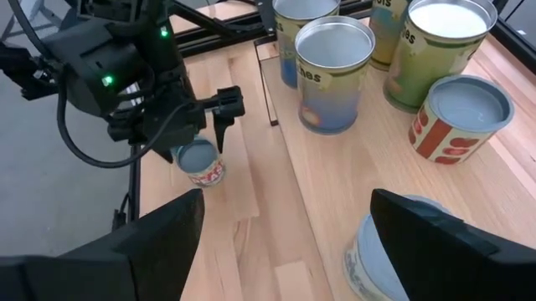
tool-frame planar TCP move to the grey-topped can at [376, 260]: 6 centimetres right and 6 centimetres down
the grey-topped can at [376, 260] approach depth from the gripper tips: 3 centimetres
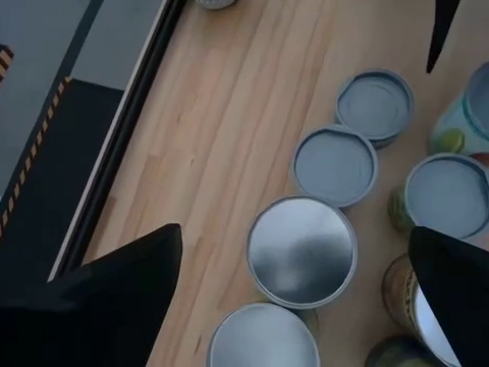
the silver-topped can at [301, 251] approach depth from the gripper tips: 8 centimetres
